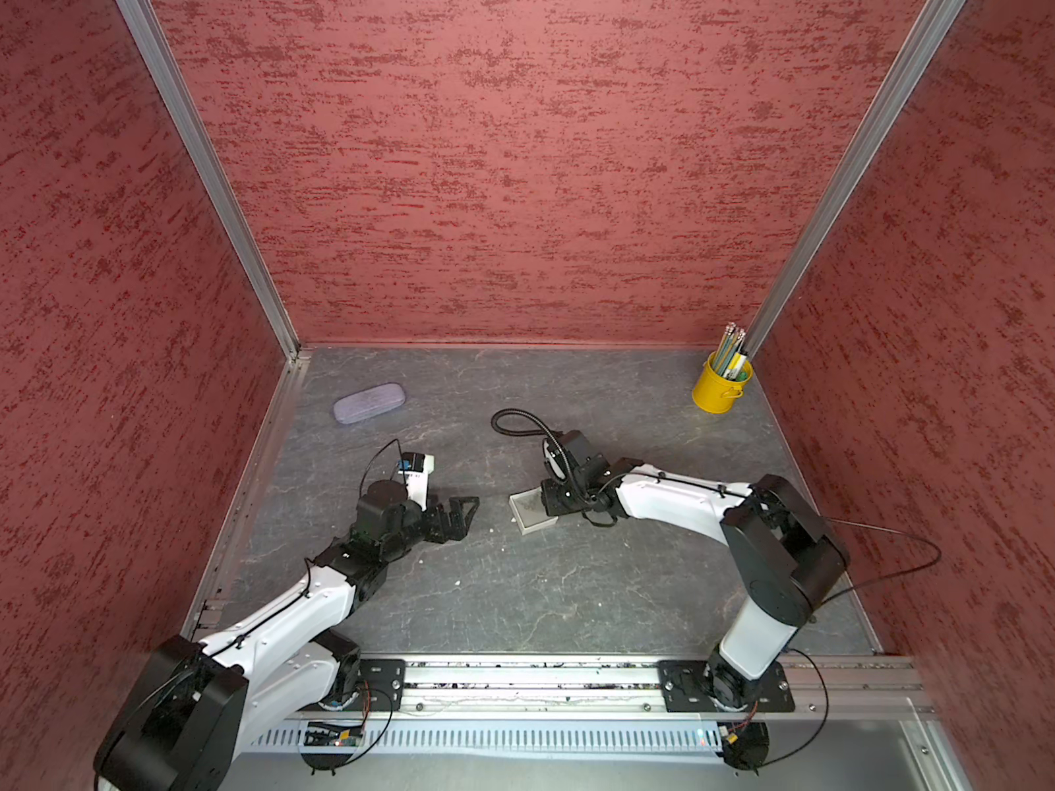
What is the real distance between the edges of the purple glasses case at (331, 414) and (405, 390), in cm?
17.1
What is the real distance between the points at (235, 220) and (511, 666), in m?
0.991
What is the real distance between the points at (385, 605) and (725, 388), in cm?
81.7
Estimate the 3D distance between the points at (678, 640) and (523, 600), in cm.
26.9
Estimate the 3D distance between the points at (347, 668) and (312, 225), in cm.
82.7
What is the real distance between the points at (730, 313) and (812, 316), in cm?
18.8
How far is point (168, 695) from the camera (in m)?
0.451
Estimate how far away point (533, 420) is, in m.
0.739
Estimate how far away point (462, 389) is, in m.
1.145
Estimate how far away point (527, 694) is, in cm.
75.5
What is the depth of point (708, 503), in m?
0.538
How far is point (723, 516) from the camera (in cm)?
51.2
